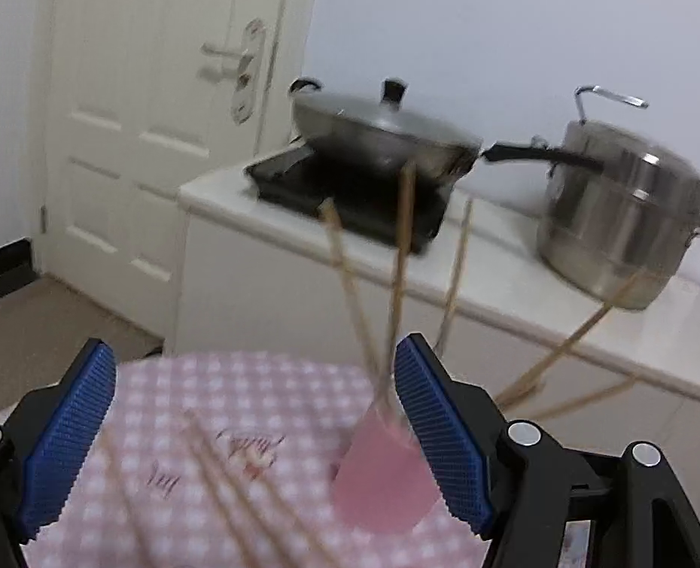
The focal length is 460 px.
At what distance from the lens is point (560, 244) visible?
0.670 metres

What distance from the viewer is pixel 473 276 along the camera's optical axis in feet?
1.992

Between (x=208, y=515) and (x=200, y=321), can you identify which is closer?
(x=208, y=515)

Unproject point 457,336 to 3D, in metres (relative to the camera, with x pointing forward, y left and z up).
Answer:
(0.567, -0.134, -0.066)

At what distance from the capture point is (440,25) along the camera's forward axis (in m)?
0.842

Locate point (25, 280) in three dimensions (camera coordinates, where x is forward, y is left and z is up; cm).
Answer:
(144.6, 120.6, -1.9)

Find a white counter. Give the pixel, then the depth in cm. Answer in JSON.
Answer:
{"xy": [515, 300], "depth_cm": 57.7}

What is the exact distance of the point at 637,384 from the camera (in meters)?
0.517

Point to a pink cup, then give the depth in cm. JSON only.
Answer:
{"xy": [384, 481], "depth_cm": 29.0}

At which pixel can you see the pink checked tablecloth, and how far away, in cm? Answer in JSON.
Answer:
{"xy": [252, 390], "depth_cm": 41.8}

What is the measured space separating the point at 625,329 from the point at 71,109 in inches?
60.16

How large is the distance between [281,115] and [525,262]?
25.29 inches

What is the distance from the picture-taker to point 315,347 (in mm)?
632

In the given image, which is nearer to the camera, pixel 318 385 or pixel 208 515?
pixel 208 515

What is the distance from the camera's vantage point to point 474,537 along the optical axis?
0.330 m

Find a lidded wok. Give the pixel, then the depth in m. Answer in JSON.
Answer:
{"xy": [384, 138], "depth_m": 0.605}

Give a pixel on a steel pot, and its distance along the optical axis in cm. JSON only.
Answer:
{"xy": [621, 217], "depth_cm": 58.0}

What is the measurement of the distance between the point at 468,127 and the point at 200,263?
616 mm

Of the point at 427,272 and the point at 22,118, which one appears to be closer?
the point at 427,272

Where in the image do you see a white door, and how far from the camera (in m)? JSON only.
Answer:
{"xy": [177, 22], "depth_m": 0.986}

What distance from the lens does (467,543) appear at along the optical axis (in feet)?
1.067

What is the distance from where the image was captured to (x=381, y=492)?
293 mm

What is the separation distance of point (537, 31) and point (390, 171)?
1.633ft
